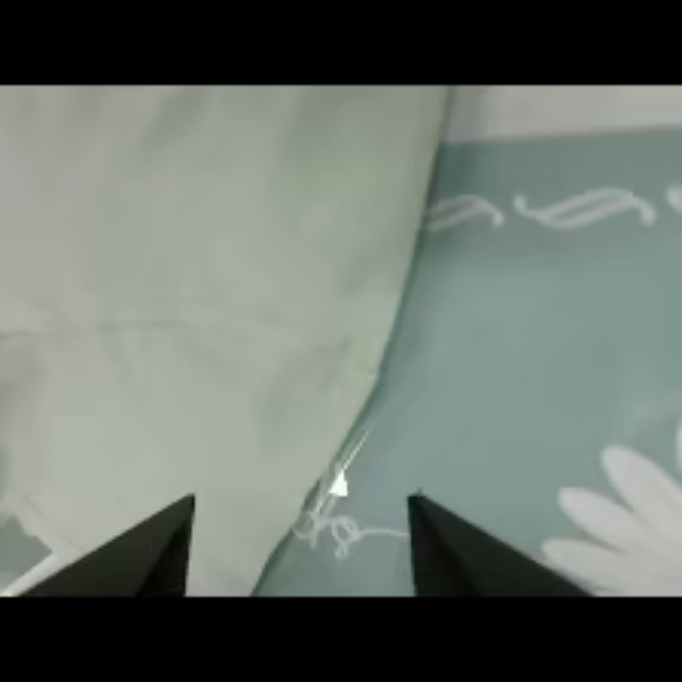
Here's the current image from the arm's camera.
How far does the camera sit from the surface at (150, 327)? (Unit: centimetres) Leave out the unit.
28.8
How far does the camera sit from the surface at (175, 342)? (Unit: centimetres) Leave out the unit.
28.4
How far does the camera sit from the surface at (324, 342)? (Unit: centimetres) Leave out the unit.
24.6
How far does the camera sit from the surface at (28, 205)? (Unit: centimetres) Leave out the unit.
30.0
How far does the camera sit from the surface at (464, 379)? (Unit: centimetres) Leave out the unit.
22.3
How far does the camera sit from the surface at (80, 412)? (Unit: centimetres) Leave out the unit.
33.3
